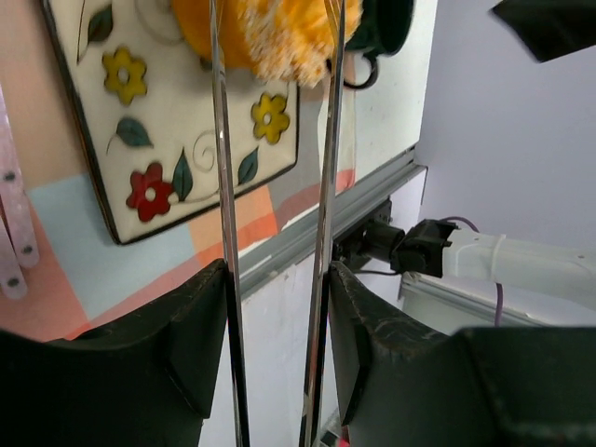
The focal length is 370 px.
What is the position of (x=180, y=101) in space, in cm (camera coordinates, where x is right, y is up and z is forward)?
(-8.2, 9.3, 26.9)

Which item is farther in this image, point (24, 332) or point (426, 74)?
point (426, 74)

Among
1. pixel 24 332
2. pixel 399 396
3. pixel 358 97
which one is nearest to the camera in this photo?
pixel 399 396

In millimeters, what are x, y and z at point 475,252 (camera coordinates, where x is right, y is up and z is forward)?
(254, -36, 501)

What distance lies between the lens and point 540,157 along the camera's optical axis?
26.60 inches

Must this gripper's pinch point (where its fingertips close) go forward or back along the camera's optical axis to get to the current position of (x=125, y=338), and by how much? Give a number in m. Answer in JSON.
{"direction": "back", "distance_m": 0.078}

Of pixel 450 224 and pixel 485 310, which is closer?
pixel 450 224

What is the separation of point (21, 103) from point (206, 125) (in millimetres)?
126

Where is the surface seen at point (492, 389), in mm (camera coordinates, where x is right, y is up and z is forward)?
(18, -15, 33)

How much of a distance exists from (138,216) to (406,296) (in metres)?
0.84

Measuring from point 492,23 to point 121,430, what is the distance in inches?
30.70

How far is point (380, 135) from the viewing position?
1.906ft

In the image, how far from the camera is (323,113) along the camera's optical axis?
43.3 centimetres

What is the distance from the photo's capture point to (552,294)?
463mm

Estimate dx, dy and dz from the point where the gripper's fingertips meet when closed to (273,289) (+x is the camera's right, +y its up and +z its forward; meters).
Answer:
(-0.017, -0.061, 0.308)

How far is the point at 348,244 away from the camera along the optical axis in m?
0.59

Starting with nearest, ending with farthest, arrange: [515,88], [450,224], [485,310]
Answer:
1. [450,224]
2. [515,88]
3. [485,310]

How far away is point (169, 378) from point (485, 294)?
0.90 metres

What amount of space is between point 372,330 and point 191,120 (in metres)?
0.25

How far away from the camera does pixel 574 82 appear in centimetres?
60.4

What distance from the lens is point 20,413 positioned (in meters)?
0.04

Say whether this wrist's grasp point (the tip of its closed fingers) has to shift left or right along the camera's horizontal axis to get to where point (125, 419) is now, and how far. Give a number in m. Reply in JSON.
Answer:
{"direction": "left", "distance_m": 0.024}

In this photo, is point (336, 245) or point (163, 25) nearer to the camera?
point (163, 25)

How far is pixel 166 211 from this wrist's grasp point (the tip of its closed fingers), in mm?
161

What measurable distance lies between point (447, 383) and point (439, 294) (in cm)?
92.9

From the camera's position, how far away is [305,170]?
0.44 m

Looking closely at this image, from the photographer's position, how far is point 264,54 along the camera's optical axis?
22.3 cm
